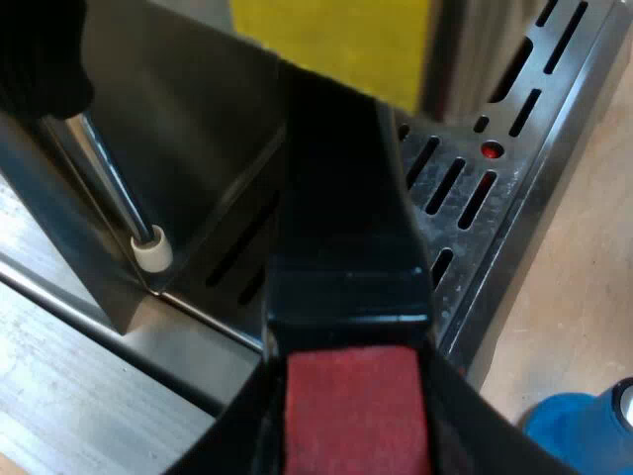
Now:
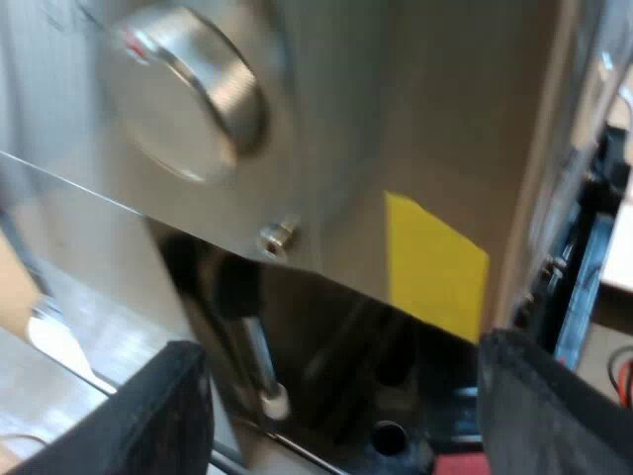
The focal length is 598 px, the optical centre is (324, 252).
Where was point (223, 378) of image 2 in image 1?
[60, 214]
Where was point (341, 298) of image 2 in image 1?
[256, 122]
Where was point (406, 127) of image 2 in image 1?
out of view
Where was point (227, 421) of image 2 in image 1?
[82, 273]
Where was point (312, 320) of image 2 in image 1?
[208, 145]
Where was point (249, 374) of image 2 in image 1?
[107, 211]
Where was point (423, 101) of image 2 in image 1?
out of view
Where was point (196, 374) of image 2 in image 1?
on the gripper
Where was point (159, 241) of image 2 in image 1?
out of view
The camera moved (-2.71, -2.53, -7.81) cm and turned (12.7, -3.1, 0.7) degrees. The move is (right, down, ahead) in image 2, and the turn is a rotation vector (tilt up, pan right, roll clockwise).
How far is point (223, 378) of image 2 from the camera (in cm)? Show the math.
Match in image 1: (60, 214)
Lens distortion: small
Corrected for the turn = (60, 214) rotated by (-12.7, 3.1, -0.7) degrees = (96, 350)
Parallax in x = 96 - 223 = -127 px
Pixels from centre = 96 - 324 = -228 px
Depth = (focal length * move right - pixels from centre * move ahead) / parallax = (598 * (-2.71) - (-228) * (-7.81)) / (-127) = (-1620.58 - 1780.68) / (-127) = -3401.26 / (-127) = 26.8 cm
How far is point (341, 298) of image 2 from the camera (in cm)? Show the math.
Match in image 1: (256, 122)
Lens distortion: small
Corrected for the turn = (256, 122) rotated by (-12.7, 3.1, -0.7) degrees = (289, 257)
Parallax in x = 289 - 341 = -52 px
Pixels from centre = 289 - 324 = -35 px
Depth = (focal length * move right - pixels from centre * move ahead) / parallax = (598 * (-2.71) - (-35) * (-7.81)) / (-52) = (-1620.58 - 273.35) / (-52) = -1893.93 / (-52) = 36.4 cm
